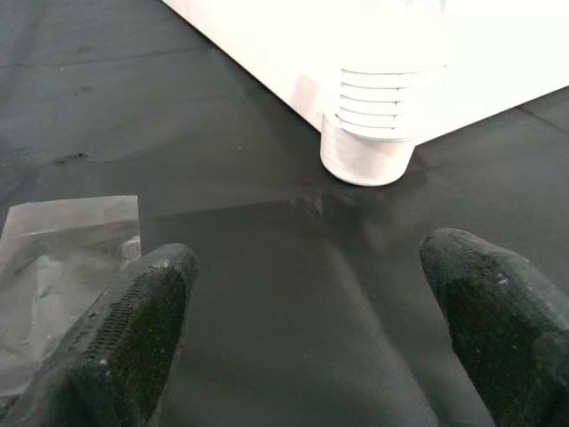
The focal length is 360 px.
Determine whether point column 44, row 262 is located at a distance greater than 210 mm from the camera. no
Looking at this photo, would you say point column 253, row 358 is nearer to the camera than point column 514, row 392? no
Camera-to-point column 116, row 79 range? approx. 290 mm
Depth reading at point column 60, row 27? approx. 369 mm
please estimate depth for point column 308, row 378 approx. 132 mm
How far from the camera would you say point column 275, row 142 is? approx. 235 mm
